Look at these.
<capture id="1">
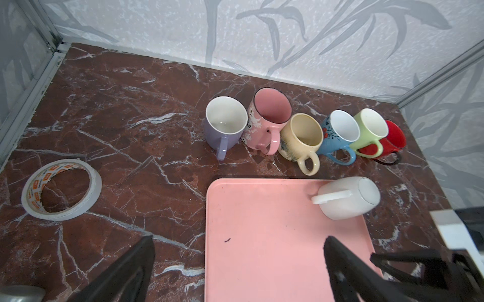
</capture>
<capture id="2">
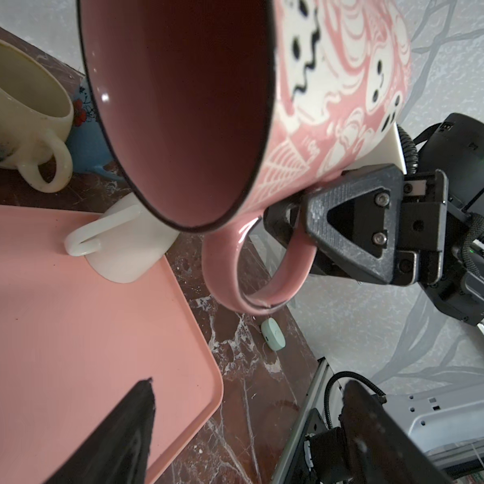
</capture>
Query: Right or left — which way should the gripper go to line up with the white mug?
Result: left
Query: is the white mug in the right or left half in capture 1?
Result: right
